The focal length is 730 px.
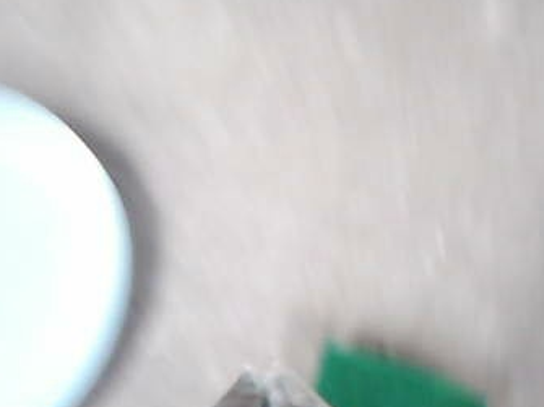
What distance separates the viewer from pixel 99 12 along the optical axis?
421 mm

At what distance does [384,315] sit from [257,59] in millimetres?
155

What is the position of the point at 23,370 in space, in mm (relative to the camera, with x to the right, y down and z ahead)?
(-114, 77, 333)

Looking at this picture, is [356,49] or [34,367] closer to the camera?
[34,367]

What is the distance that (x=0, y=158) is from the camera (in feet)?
1.249

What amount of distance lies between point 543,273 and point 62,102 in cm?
25.8

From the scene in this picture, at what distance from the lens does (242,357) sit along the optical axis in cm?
32.8

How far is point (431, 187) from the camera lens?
0.351 m

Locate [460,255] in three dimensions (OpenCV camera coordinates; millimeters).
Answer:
(86, 24, 335)

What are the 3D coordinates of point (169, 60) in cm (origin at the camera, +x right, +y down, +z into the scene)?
(-5.5, -7.7, 40.1)

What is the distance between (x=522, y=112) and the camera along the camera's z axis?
361 mm

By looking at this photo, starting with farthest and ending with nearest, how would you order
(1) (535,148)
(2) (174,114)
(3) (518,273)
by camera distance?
(2) (174,114) → (1) (535,148) → (3) (518,273)

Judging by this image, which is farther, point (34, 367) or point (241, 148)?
point (241, 148)

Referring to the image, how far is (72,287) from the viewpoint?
347 millimetres

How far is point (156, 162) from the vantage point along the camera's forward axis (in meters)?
0.375

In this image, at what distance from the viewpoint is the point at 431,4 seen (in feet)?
1.295

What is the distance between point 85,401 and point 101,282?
0.182 feet

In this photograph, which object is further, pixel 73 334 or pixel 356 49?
pixel 356 49

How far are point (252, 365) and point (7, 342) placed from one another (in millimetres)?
116

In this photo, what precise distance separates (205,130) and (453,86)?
5.02 inches

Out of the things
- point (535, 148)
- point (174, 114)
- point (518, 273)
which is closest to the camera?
point (518, 273)

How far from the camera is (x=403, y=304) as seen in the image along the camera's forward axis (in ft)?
1.079

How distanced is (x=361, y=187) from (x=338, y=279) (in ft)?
0.159
